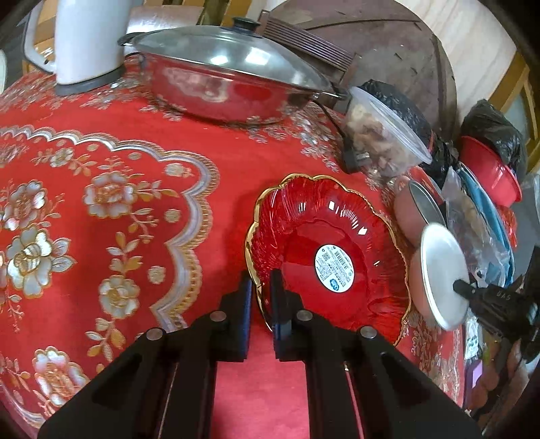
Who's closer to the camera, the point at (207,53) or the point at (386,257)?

The point at (386,257)

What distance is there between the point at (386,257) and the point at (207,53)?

~37.5 centimeters

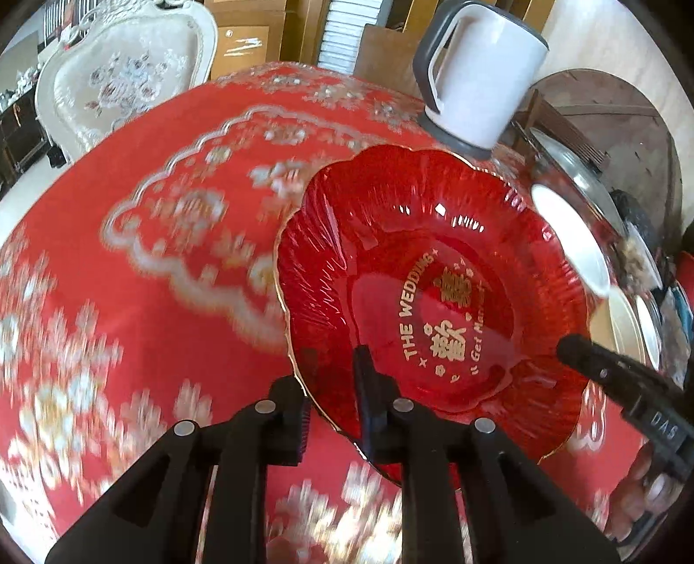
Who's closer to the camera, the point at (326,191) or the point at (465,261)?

The point at (326,191)

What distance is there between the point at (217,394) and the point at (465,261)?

~18.7 centimeters

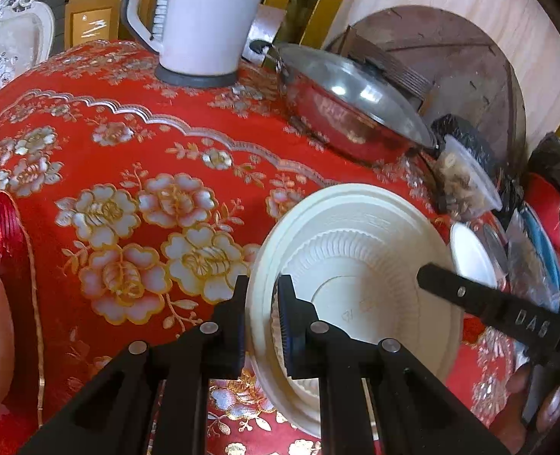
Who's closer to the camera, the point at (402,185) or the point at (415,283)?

The point at (415,283)

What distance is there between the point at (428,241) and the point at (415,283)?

~3.2 centimeters

